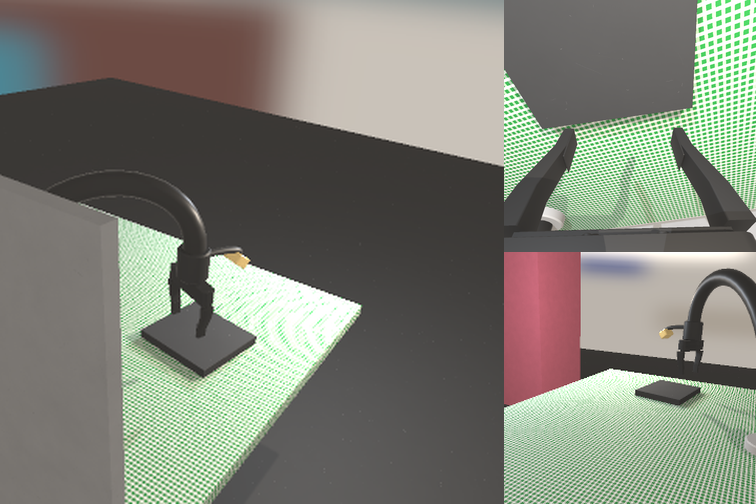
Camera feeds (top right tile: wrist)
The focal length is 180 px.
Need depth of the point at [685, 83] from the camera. Roughly 18.7 centimeters.
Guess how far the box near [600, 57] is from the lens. I'd estimate 17.1 centimeters.
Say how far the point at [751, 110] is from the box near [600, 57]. 20.3 centimeters or so.
